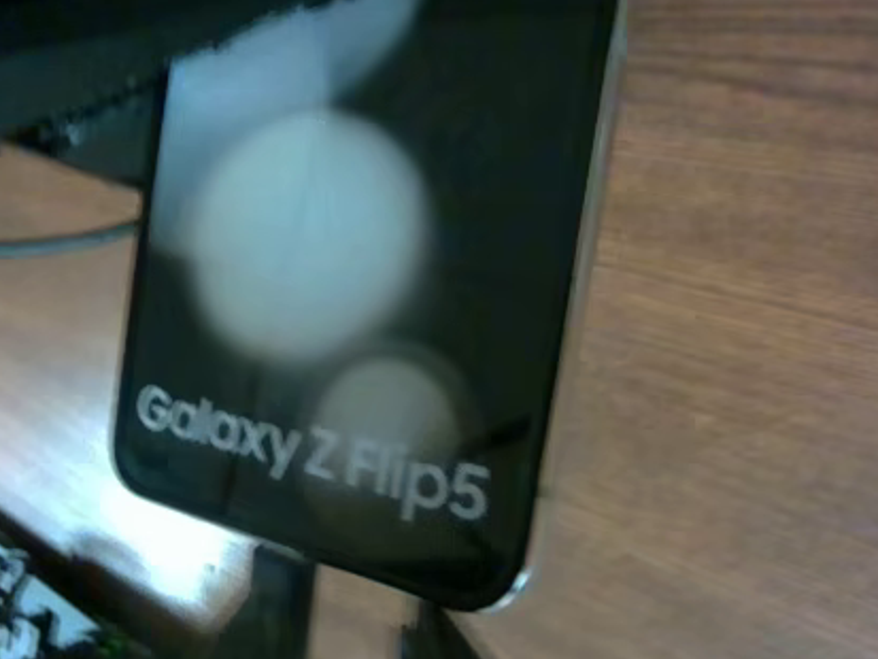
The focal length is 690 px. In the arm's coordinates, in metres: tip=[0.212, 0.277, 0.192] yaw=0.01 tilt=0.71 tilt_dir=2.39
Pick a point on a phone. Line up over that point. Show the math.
Phone: at (377, 264)
Where the gripper would land: (630, 477)
Offset right in the image ≈ 0.005 m, after correcting for the viewing angle (in raw pixels, the point is left of the landing spot)
Offset up in the image ≈ 0.048 m
Image right, in the arm's axes = (cos(yaw), sin(yaw)) = (cos(0.01), sin(0.01)) = (1.000, 0.010)
Image up, in the arm's axes = (-sin(yaw), cos(yaw)) = (-0.010, 1.000)
Move = offset right × image right + offset up × image up = 0.005 × (1.000, 0.010) + 0.048 × (-0.010, 1.000) = (0.005, 0.048) m
New position = tip + move = (0.212, 0.277) + (0.005, 0.048) = (0.217, 0.325) m
Distance to move = √(0.005² + 0.048²) = 0.048 m
Lined up before the move (within 0.02 m)? 0.048 ≥ 0.02, so no
